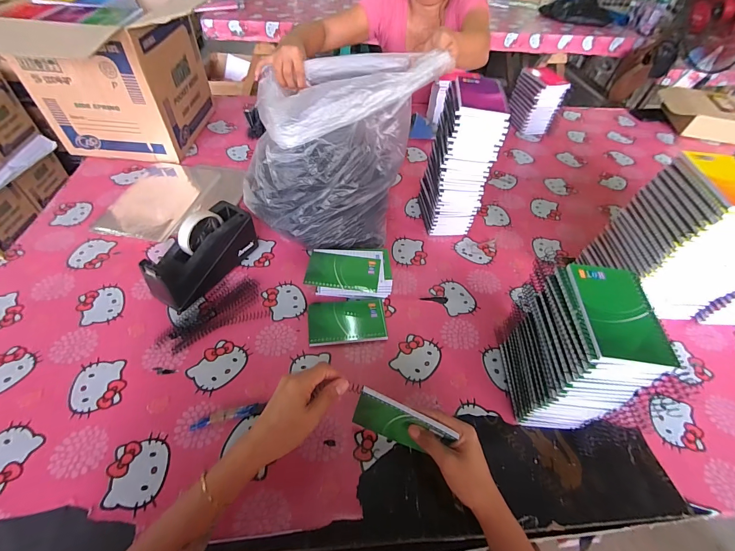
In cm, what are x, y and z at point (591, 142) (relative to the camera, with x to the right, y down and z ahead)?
(73.8, -43.8, 112.8)

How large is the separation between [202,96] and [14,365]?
832mm

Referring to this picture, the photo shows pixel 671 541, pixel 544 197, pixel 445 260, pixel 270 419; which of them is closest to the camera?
pixel 270 419

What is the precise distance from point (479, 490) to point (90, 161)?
44.10 inches

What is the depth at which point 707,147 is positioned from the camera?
1171mm

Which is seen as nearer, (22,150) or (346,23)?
(346,23)

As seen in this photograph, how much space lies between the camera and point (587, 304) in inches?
15.68

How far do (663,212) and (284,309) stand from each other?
634mm

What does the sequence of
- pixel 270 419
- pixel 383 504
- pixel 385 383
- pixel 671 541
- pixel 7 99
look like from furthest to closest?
1. pixel 7 99
2. pixel 671 541
3. pixel 385 383
4. pixel 383 504
5. pixel 270 419

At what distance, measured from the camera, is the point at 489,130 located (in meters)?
0.576

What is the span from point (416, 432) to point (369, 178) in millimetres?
466

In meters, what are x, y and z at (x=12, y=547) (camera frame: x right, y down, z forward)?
(-0.413, 0.316, 0.397)

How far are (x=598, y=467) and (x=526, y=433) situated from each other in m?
0.105

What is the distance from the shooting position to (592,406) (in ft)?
1.512

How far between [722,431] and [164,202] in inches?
49.46

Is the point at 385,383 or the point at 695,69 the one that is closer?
the point at 385,383

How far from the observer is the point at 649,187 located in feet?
1.810

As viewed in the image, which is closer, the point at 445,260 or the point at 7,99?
the point at 445,260

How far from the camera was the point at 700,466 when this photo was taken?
1.671 ft

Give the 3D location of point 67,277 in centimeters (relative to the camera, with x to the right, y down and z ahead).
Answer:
(-57.1, 0.3, 65.0)

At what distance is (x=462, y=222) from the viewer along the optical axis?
75.0 centimetres

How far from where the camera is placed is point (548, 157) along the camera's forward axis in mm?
1052

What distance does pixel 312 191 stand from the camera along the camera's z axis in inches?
24.72
